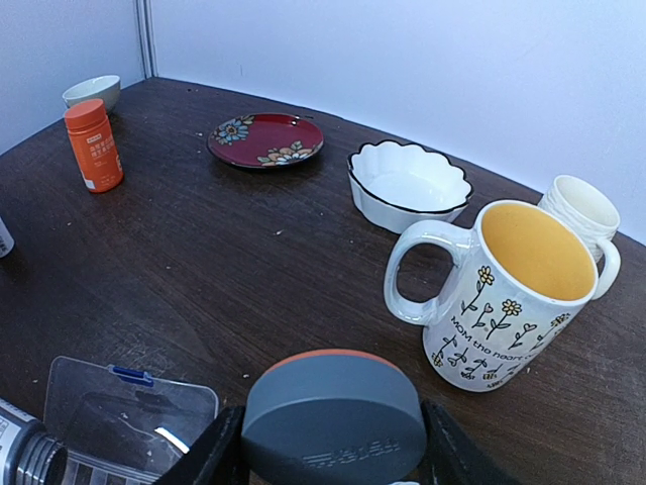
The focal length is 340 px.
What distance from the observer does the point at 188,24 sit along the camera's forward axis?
60.4cm

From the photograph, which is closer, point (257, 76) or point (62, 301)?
point (62, 301)

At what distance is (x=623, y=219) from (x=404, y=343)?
1.545 ft

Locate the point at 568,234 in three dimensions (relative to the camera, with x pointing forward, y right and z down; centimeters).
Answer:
(19.2, 16.3, -0.3)

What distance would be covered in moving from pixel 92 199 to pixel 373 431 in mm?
422

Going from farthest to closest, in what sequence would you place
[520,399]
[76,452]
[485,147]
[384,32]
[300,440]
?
[485,147]
[384,32]
[520,399]
[76,452]
[300,440]

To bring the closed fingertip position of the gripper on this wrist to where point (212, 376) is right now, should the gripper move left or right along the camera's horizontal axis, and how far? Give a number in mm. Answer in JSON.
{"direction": "left", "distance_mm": 85}

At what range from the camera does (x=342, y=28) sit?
19.03 inches

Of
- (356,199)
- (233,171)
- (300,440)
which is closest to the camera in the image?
(300,440)

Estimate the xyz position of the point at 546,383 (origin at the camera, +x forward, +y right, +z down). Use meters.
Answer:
(0.233, 0.186, 0.122)

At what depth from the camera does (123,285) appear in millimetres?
271

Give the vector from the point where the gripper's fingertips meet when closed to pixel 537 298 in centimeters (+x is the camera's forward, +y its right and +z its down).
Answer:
(5.6, 10.4, -2.5)

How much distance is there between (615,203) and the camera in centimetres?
41.5

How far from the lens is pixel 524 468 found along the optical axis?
0.182 meters

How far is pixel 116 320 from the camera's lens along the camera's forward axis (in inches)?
9.63

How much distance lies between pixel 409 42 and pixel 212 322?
46.4cm

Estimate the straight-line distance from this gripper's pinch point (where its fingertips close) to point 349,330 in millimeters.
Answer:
173

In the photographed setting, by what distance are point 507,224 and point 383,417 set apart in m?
0.183

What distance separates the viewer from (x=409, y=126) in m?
0.532

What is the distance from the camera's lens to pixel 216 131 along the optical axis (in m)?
0.450

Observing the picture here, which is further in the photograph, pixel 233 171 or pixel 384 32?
pixel 384 32

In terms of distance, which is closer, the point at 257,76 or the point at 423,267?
the point at 423,267

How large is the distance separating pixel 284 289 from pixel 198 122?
364mm

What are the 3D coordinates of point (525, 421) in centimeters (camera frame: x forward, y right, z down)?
(20.9, 15.4, 14.1)

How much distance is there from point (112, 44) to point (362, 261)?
773 millimetres

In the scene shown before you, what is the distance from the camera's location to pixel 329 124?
0.530 m

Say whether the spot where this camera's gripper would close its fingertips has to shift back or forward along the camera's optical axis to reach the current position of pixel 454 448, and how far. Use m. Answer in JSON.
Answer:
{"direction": "back", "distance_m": 0.027}
